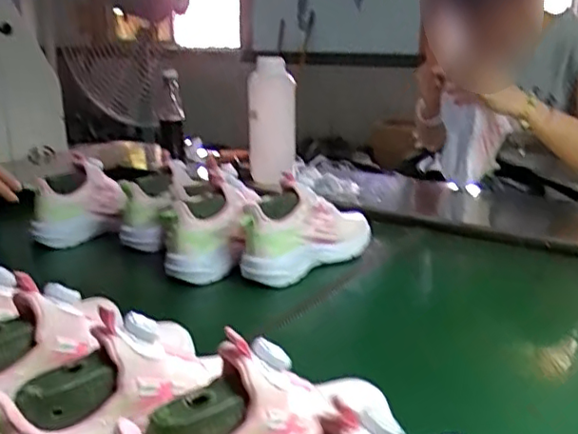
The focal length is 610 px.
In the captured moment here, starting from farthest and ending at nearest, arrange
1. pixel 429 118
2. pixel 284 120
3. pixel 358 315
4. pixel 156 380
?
pixel 429 118
pixel 284 120
pixel 358 315
pixel 156 380

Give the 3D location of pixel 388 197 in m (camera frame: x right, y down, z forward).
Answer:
(0.191, -0.037, 1.165)

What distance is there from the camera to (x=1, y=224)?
1.033 m

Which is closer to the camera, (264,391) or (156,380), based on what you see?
(264,391)

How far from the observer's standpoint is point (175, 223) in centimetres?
82.8

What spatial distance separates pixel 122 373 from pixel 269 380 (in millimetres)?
110

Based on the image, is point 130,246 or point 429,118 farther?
point 429,118

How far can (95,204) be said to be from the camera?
1.062 m

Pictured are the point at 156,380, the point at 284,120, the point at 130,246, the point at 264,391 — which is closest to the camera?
the point at 264,391

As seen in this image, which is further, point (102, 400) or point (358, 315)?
point (358, 315)

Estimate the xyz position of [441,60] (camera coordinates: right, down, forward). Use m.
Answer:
(0.271, -0.278, 1.079)

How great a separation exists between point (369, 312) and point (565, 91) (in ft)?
2.386

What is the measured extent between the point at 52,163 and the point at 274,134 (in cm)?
69.1

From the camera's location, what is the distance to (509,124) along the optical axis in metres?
1.177

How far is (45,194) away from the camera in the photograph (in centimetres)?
101.1

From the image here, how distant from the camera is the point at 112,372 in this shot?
1.423 feet

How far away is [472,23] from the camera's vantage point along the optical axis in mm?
1027

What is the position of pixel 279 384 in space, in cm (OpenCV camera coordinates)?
(-0.6, 11.5, 41.8)

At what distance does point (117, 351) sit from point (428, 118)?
3.459 feet

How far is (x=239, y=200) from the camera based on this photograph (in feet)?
2.799

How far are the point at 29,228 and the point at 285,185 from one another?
0.473 meters

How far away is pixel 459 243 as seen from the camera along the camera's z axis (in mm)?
954

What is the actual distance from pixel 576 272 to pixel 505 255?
10.2 cm
